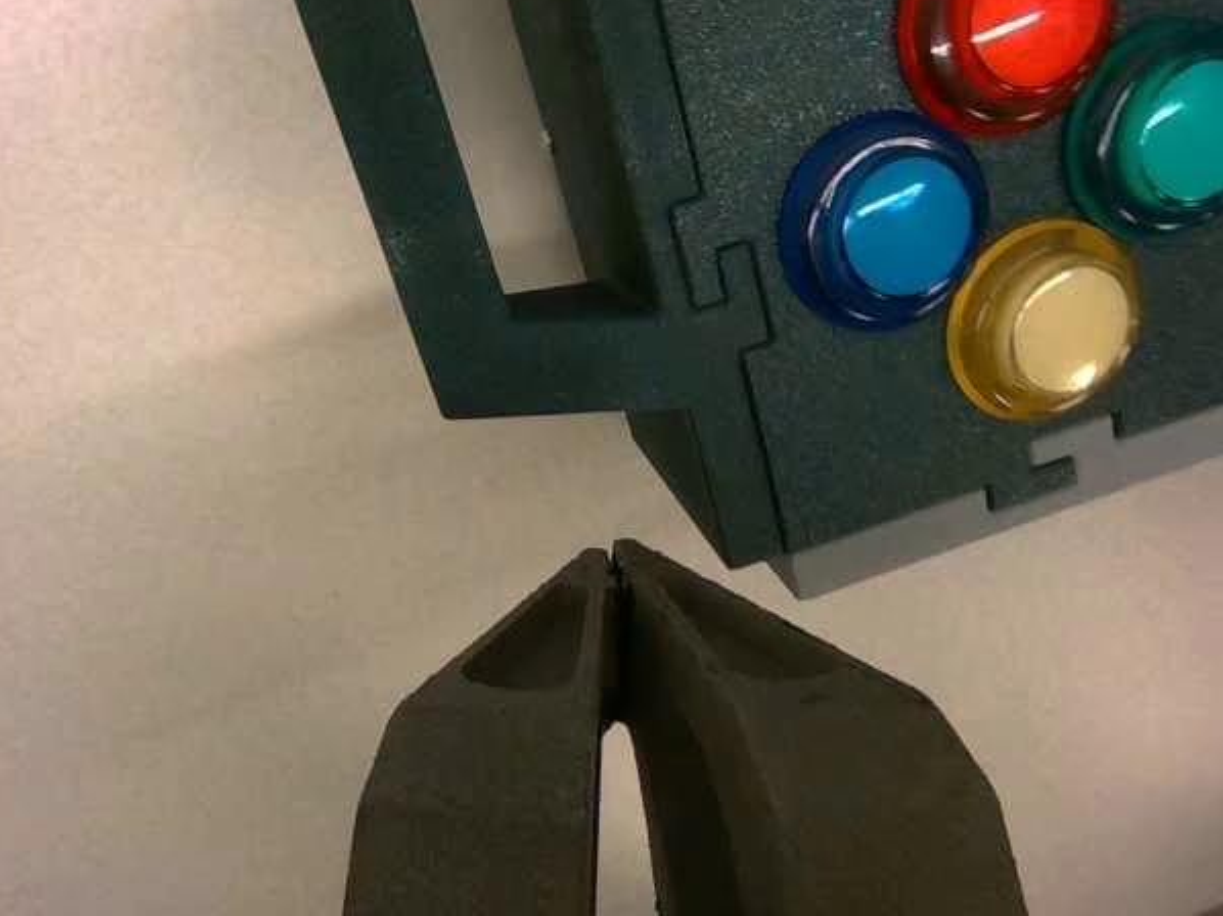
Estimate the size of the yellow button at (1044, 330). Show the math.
True size ≈ 3.2 cm
Edges: (1044, 221), (1044, 416)
Size in pixels = 416 − 221 = 195 px
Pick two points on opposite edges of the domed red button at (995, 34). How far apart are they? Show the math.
True size ≈ 3.1 cm
Edges: (898, 34), (1109, 34)
Size in pixels = 1109 − 898 = 211 px
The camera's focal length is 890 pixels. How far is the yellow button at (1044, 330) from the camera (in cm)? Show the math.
Distance from the camera = focal length × true size / size in pixels = 890 × 3.2 / 195 = 14.6 cm
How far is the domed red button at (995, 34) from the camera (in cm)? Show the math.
Distance from the camera = focal length × true size / size in pixels = 890 × 3.1 / 211 = 13.1 cm
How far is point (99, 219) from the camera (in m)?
0.198
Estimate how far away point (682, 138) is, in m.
0.131
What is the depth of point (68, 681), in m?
0.230
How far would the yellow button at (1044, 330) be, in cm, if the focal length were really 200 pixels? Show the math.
Distance from the camera = focal length × true size / size in pixels = 200 × 3.2 / 195 = 3.3 cm
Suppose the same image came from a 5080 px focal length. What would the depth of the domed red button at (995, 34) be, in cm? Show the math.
Distance from the camera = focal length × true size / size in pixels = 5080 × 3.1 / 211 = 74.6 cm
